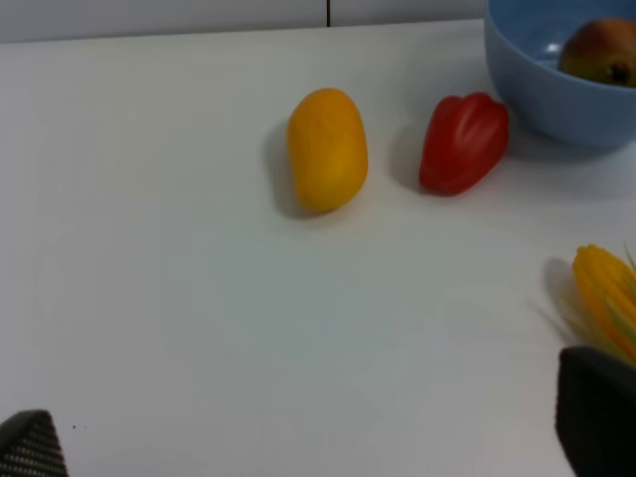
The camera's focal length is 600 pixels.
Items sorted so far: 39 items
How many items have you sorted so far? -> I have sorted 39 items so far.
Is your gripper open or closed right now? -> My gripper is open.
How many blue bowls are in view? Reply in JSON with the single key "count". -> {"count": 1}
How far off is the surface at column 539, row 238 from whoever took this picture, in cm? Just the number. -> 41.4
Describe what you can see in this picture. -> A white tabletop holds an orange-yellow oval object, a red pepper-like object, a yellow item at the right edge and a blue bowl with something reddish inside, with dark gripper fingers at the lower corners.
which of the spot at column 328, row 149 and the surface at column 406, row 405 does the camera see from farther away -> spot at column 328, row 149
